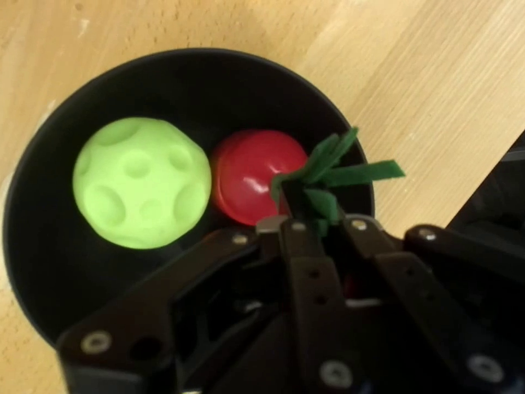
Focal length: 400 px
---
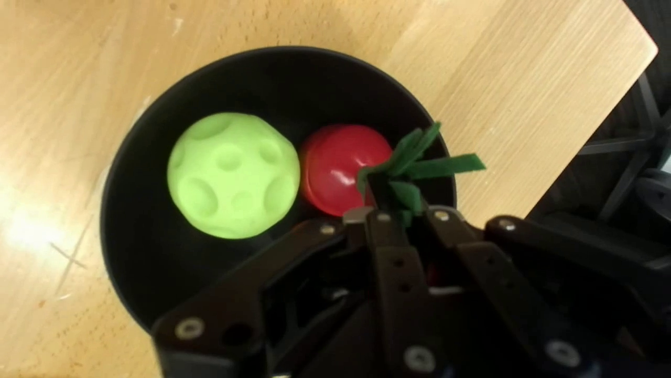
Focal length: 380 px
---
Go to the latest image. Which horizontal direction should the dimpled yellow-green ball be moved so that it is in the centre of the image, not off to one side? right
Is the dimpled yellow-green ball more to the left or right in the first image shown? left
